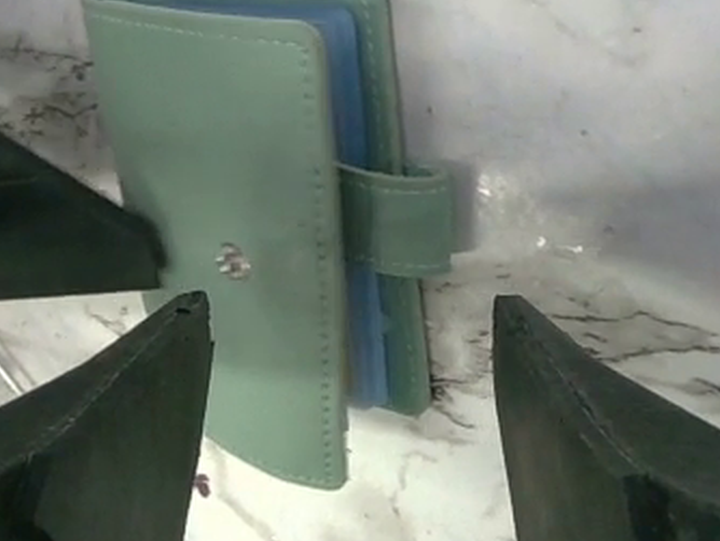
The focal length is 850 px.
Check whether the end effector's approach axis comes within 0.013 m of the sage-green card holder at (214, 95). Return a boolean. false
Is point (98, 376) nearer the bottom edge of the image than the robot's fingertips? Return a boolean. True.
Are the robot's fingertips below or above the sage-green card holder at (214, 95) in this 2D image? The robot's fingertips appear below the sage-green card holder at (214, 95) in the 2D image.
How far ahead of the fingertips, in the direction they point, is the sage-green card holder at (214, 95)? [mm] Roughly 41 mm.
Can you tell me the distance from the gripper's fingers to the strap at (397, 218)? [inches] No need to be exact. The strap at (397, 218) is 1 in away.
